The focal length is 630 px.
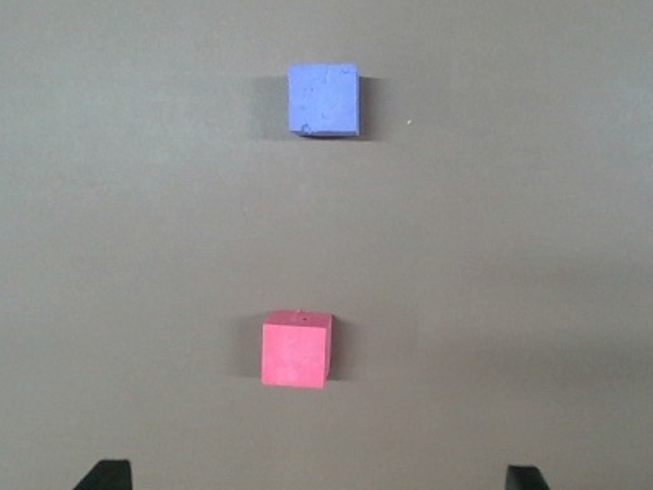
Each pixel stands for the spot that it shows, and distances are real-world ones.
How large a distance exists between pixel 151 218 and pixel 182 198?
0.038m

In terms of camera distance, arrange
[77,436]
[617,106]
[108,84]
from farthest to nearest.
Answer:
[77,436] > [108,84] > [617,106]

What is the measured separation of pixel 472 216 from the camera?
24.54 inches

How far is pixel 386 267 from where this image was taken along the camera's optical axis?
63.5 cm

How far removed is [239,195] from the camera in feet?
2.101

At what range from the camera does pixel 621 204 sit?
0.609 m

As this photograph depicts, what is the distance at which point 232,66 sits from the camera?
0.628m

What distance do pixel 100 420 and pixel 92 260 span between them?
0.171m

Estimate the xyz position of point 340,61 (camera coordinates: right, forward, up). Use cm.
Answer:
(1.4, 61.9, 17.8)

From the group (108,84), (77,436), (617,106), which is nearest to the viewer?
(617,106)

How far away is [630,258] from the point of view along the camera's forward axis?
0.614m

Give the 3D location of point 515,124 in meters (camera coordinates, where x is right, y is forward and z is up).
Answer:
(0.184, 0.611, 0.117)

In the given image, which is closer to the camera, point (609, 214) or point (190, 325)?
point (609, 214)

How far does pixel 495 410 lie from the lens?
2.101 feet

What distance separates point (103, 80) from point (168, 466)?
40.3cm

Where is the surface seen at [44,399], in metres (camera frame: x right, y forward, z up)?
(-0.298, 0.680, -0.164)

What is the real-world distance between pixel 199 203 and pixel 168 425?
237 millimetres

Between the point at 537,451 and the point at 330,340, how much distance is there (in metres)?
0.249

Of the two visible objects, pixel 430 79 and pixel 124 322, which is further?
pixel 124 322

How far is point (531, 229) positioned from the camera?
2.032 feet

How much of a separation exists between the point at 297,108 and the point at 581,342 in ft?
1.193

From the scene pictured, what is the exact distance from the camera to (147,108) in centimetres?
63.9
